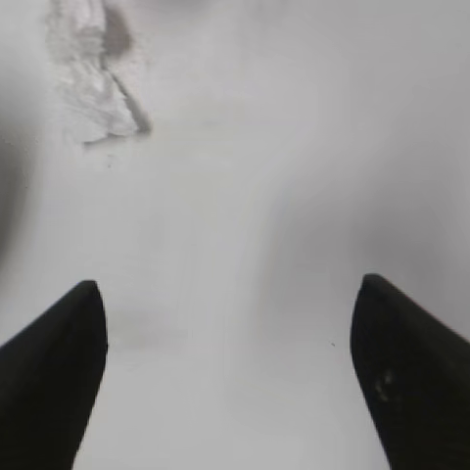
State whether the tissue seen at x=97, y=113 appears left or right of the gripper.
left

How far is it, along the gripper's heading, from the fingertips to the tissue seen at x=97, y=113 (m)? Round it.
0.18

Do the fingers need to come up or go down in the wrist cam's view to aim at the tissue seen at x=97, y=113?
up

